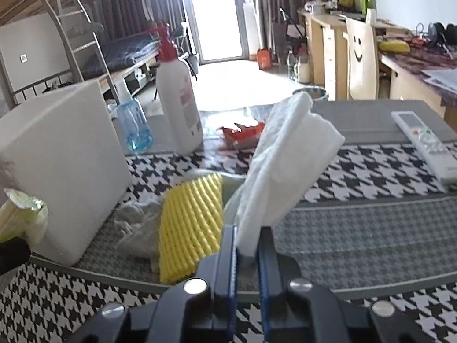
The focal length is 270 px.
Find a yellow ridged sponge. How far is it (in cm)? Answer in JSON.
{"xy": [191, 219], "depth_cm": 23.6}
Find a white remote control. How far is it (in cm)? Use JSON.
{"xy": [440, 161], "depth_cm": 29.8}
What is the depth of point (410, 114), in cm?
41.3
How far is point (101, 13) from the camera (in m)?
3.23
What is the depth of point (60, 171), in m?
0.24
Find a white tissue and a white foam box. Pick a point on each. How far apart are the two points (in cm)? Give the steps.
White tissue: at (298, 143), depth ≈ 14.3 cm
White foam box: at (56, 149), depth ≈ 23.4 cm
Difference in the image plane ≈ 22.9 cm
Depth difference = 23.4 − 14.3 = 9.1 cm
Distance = √(difference in the image plane² + depth difference²) = √(22.9² + 9.1²) = 24.6 cm
